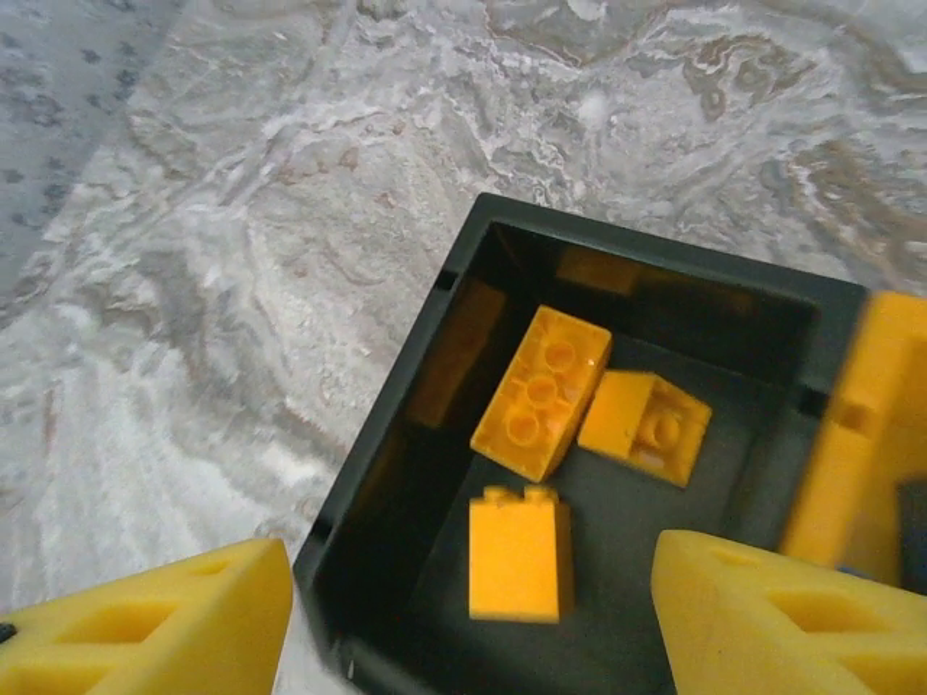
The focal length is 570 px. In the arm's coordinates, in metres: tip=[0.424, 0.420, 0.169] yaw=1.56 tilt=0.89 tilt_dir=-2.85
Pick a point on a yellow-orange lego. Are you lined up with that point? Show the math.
Yellow-orange lego: pixel (526, 430)
Where the gripper would land, going straight down: (600, 572)
Offset right in the image ≈ -0.020 m
Offset up in the image ≈ 0.052 m
Image right, in the arm's axes = (cos(yaw), sin(yaw)) = (cos(1.56), sin(1.56)) = (0.011, 1.000)
Image up, in the arm's axes = (-sin(yaw), cos(yaw)) = (-1.000, 0.011)
Move = offset right × image right + offset up × image up = -0.020 × (0.011, 1.000) + 0.052 × (-1.000, 0.011) = (-0.052, -0.019) m
New position = tip + move = (0.424, 0.420) + (-0.052, -0.019) = (0.372, 0.401) m
Length of the move = √((-0.052)² + (-0.019)²) = 0.055 m
Lined up (within 0.02 m)? 0.055 ≥ 0.02, so no
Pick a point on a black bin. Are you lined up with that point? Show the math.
Black bin: pixel (751, 336)
Where the gripper would land, going straight down: (600, 572)
Offset right in the image ≈ 0.063 m
Offset up in the image ≈ 0.070 m
Image right, in the arm's axes = (cos(yaw), sin(yaw)) = (cos(1.56), sin(1.56)) = (0.011, 1.000)
Image up, in the arm's axes = (-sin(yaw), cos(yaw)) = (-1.000, 0.011)
Move = offset right × image right + offset up × image up = 0.063 × (0.011, 1.000) + 0.070 × (-1.000, 0.011) = (-0.069, 0.064) m
New position = tip + move = (0.424, 0.420) + (-0.069, 0.064) = (0.355, 0.484) m
Length of the move = √((-0.069)² + 0.064²) = 0.094 m
Lined up (within 0.02 m)? 0.094 ≥ 0.02, so no
